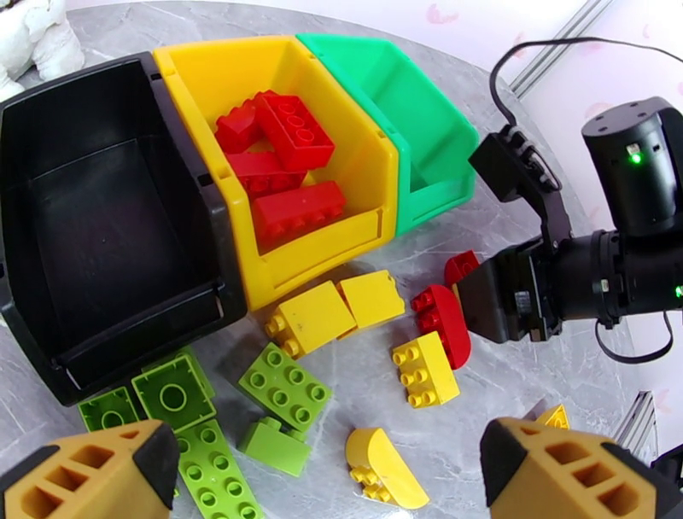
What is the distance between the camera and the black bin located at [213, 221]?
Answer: 15.7 centimeters
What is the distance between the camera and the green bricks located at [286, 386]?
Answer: 19.4 centimeters
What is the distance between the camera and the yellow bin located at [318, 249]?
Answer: 21.5 centimeters
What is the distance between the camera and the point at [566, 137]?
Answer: 59.1 centimeters
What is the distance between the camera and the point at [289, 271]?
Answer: 20.4 centimeters
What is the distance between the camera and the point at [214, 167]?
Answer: 16.3 centimeters
